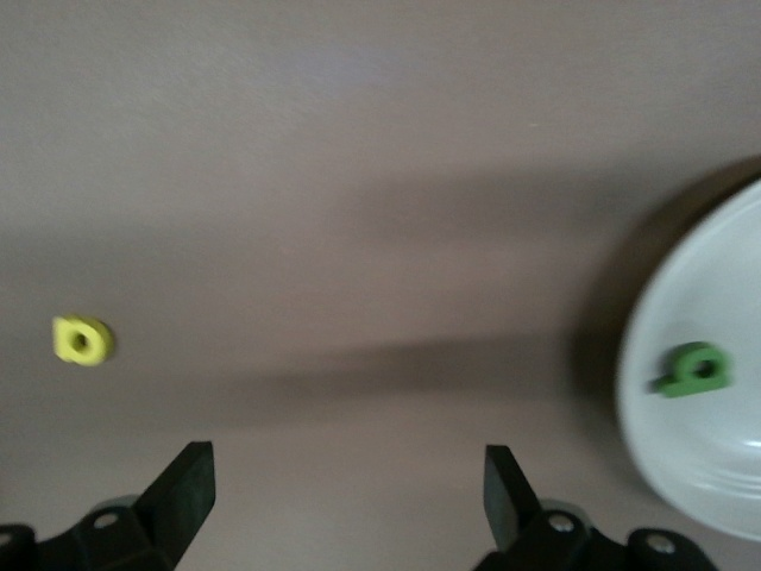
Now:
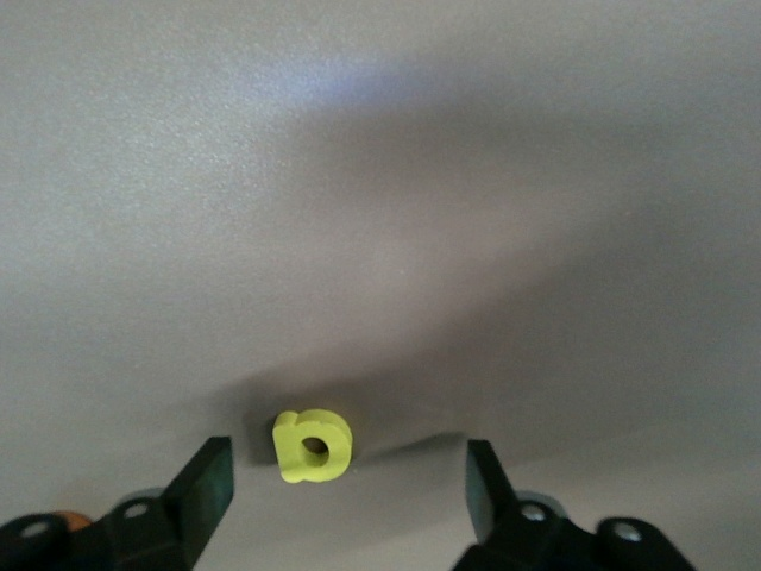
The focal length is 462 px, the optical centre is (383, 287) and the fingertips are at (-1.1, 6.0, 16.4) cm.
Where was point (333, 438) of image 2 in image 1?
[94, 338]
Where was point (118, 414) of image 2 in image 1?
out of view
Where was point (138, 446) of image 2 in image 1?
out of view
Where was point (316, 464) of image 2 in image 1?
[81, 352]
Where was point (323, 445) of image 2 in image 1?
[87, 341]
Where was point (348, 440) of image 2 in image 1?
[102, 341]
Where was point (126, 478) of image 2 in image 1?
out of view
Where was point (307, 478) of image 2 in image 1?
[74, 360]
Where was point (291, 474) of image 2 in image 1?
[63, 353]
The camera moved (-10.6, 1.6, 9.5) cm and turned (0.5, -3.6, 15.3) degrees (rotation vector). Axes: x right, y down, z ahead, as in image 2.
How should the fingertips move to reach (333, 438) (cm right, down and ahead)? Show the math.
Match in image 1: (94, 338)
Lens distortion: small
Without the rotation = (94, 338) rotated by (-0.5, 3.6, -15.3) degrees = (155, 408)
Disparity in x = 155 - 333 = -178 px
Pixels from centre = 155 - 383 = -228 px
Depth = (focal length * move right - pixels from centre * move ahead) / disparity = (462 * (-10.6) - (-228) * 9.5) / (-178) = (-4897.2 - (-2166)) / (-178) = -2731.2 / (-178) = 15.3 cm
Right of the camera = (x - centre x) * depth / focal length = (333 - 383) * 15.3 / 462 = -1.7 cm
Down from the camera = (y - centre y) * depth / focal length = (438 - 287) * 15.3 / 462 = 5.0 cm
From the fingertips = (right, down, depth) - fingertips = (-1.7, 5.0, 15.3) - (-1.1, 6.0, 16.4) = (-0.6, -1.0, -1.1) cm
Would the fingertips close on that exact spot? maybe
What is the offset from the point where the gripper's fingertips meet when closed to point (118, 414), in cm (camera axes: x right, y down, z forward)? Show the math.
Match in image 1: out of view, so can't triangulate
Estimated depth ≈ 15.7 cm
Right of the camera = (x - centre x) * depth / focal length = (118 - 383) * 15.7 / 462 = -9.0 cm
Down from the camera = (y - centre y) * depth / focal length = (414 - 287) * 15.7 / 462 = 4.3 cm
From the fingertips = (right, down, depth) - fingertips = (-9.0, 4.3, 15.7) - (-1.1, 6.0, 16.4) = (-7.9, -1.7, -0.7) cm
Would the fingertips close on that exact spot? no
